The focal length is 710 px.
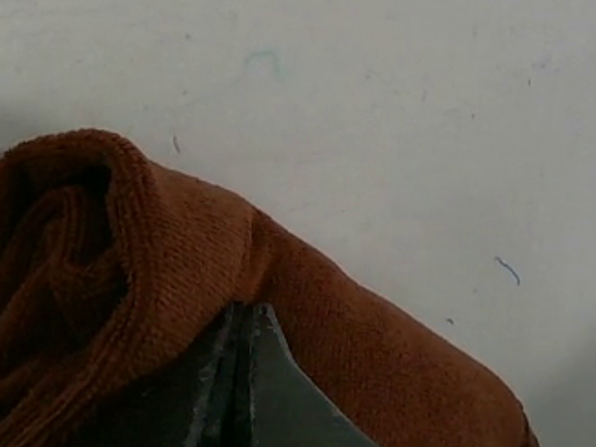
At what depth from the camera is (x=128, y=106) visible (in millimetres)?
162

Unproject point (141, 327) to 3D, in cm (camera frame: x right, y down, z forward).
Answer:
(-2.4, 1.6, 10.8)

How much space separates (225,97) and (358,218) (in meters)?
0.063

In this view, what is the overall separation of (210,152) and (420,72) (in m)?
0.094

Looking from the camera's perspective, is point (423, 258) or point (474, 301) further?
point (474, 301)

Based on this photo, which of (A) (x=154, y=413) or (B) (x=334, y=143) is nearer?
(A) (x=154, y=413)

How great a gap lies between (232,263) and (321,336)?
32 mm

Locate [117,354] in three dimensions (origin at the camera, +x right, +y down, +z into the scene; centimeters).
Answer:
(-2.7, 1.9, 10.6)

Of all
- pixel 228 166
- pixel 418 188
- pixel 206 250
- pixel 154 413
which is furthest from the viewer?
pixel 418 188

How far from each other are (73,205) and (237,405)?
56 mm

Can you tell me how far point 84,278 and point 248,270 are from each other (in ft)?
0.113

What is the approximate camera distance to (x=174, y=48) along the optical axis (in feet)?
0.559

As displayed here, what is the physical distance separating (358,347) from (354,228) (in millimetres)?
70

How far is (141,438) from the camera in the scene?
81 millimetres

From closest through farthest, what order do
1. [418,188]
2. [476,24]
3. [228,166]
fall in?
[228,166] → [418,188] → [476,24]

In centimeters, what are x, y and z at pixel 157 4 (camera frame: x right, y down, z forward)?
(-3.3, -5.2, 16.6)

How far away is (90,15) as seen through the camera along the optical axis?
0.154 metres

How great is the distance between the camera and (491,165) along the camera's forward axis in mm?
277

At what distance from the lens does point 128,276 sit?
0.112m

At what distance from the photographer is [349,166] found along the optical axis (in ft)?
0.716

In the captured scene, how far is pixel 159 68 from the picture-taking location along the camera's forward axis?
168 millimetres

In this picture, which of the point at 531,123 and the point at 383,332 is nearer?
the point at 383,332

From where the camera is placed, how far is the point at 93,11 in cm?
15.4
